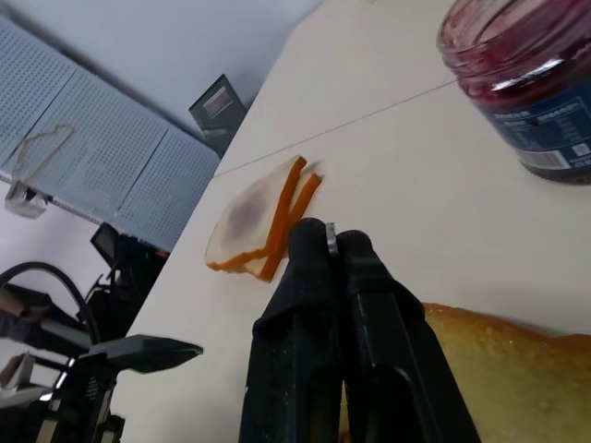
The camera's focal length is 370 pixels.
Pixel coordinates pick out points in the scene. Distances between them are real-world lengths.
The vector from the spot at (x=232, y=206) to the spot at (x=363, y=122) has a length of 18 centimeters.
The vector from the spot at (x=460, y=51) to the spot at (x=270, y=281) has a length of 23 centimeters.
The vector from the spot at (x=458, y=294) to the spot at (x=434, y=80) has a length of 18 centimeters.
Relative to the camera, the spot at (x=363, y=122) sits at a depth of 33 centimeters.
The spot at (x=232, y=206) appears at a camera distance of 42 centimeters.
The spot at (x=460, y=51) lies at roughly 13 centimeters from the camera.
